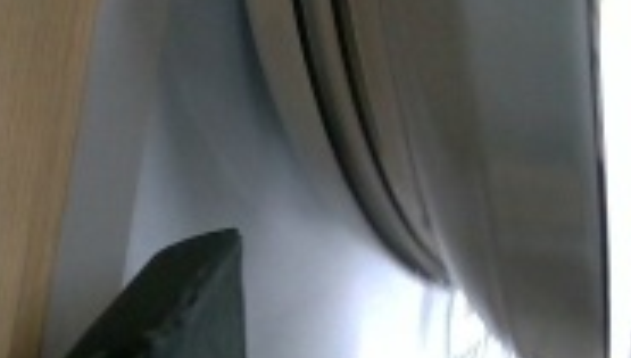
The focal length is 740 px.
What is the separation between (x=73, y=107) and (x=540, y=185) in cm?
9.4

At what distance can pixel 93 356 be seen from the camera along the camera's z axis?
0.07m

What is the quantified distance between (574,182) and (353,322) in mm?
118

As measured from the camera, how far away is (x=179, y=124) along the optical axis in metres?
0.16

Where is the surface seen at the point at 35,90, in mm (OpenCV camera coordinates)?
(-52, -16, 148)

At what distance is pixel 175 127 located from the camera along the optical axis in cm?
15.8

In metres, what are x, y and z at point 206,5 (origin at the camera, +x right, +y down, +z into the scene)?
(-0.023, -0.037, 0.165)

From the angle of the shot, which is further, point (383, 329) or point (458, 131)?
point (383, 329)

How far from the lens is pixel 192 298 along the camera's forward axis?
8.1cm

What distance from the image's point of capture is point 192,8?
0.16m

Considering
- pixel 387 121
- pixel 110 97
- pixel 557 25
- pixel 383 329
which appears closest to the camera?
pixel 557 25

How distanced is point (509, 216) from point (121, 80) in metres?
0.08

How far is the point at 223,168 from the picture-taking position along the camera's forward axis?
0.554 ft

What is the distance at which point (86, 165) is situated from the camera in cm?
15.3

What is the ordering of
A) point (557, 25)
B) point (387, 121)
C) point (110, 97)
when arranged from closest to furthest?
point (557, 25) < point (387, 121) < point (110, 97)

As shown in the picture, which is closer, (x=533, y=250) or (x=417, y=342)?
(x=533, y=250)

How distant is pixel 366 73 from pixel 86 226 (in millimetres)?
63

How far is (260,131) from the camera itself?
0.18m

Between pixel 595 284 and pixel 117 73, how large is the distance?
0.331 ft

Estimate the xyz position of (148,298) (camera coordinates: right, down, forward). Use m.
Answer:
(-0.018, 0.013, 0.081)

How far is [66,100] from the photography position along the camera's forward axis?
0.15m

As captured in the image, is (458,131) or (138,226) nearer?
(458,131)
